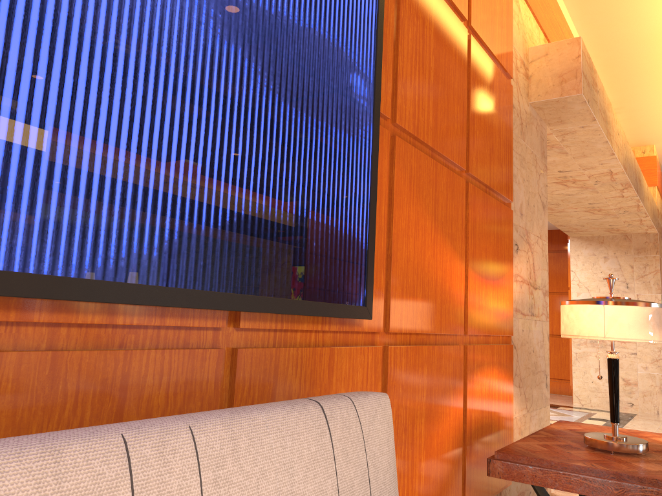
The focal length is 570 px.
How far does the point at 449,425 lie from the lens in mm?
2503

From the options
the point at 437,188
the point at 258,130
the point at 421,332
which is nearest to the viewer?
the point at 258,130

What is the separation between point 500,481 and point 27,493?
2.83 meters

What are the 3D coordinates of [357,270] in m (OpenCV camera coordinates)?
(0.08, 0.14, 1.82)

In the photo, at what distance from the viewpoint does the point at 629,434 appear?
3.04 metres

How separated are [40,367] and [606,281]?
961 centimetres

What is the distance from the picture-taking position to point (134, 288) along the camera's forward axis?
1.11 m

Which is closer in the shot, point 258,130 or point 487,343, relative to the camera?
point 258,130

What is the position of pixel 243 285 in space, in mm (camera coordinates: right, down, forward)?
(-210, 144, 1376)

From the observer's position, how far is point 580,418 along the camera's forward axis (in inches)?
306

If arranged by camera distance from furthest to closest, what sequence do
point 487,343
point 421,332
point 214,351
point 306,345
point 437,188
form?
point 487,343 → point 437,188 → point 421,332 → point 306,345 → point 214,351

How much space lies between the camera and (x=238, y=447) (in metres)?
1.04

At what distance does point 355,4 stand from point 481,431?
2.10 meters

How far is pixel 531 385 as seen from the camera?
12.4ft

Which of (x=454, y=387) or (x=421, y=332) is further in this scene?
(x=454, y=387)

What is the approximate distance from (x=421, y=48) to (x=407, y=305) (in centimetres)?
110

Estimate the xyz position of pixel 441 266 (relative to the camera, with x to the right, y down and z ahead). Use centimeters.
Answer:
(49, 18, 252)

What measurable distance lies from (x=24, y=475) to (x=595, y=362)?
9.74 metres

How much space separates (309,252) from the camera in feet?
5.27

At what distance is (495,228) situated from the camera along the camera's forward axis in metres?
3.17

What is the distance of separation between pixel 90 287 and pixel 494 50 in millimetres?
2913

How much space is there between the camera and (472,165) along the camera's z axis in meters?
2.92
